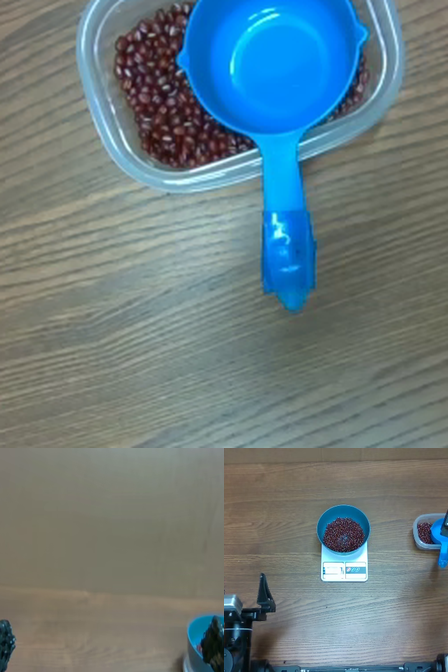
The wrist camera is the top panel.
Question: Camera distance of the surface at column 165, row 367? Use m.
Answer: Around 0.376 meters.

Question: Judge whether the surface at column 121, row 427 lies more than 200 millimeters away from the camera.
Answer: Yes.

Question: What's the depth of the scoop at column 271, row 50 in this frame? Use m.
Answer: Around 0.328 meters.

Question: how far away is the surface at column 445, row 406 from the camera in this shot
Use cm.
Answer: Around 36.4 centimeters.

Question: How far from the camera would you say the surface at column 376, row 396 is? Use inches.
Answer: Around 14.4 inches.

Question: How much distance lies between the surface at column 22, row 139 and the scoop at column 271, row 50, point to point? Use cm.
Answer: Around 17.0 centimeters.

